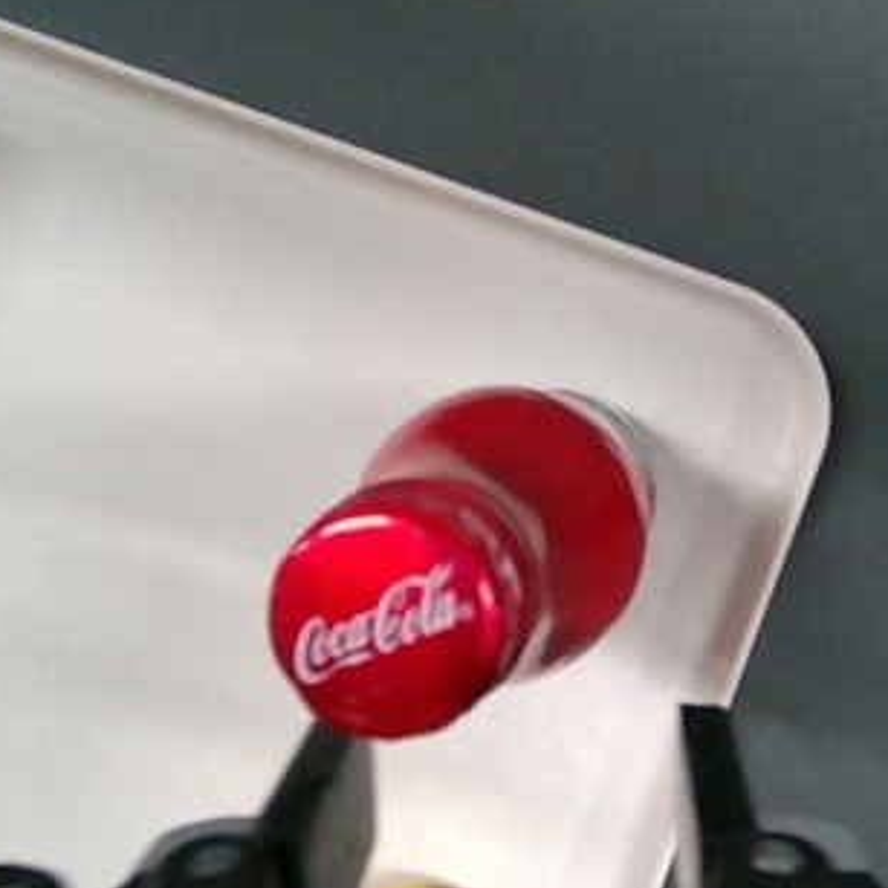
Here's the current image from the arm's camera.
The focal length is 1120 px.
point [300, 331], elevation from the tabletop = 0 millimetres
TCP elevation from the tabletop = 150 millimetres
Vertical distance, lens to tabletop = 305 millimetres
